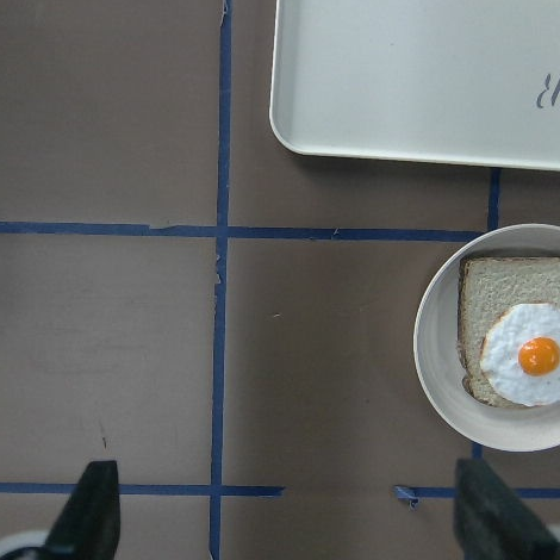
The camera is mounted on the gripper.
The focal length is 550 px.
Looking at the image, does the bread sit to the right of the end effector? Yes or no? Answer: yes
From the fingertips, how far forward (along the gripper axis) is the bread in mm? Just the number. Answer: 318
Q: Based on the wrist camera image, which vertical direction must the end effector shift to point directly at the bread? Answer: up
